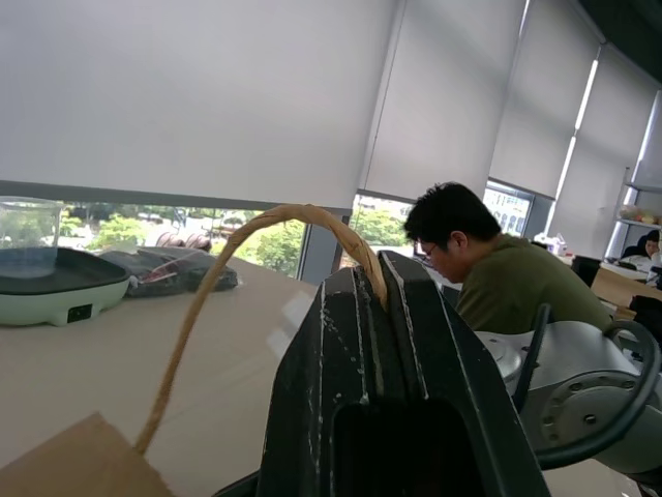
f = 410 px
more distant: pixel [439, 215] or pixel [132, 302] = pixel [439, 215]
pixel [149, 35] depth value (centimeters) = 76.0
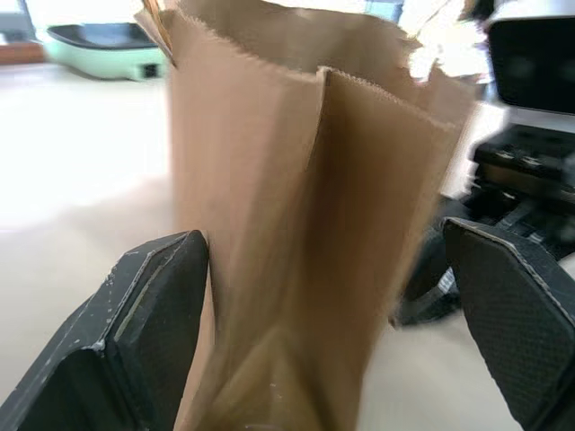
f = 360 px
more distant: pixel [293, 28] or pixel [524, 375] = pixel [293, 28]
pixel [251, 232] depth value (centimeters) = 7.9
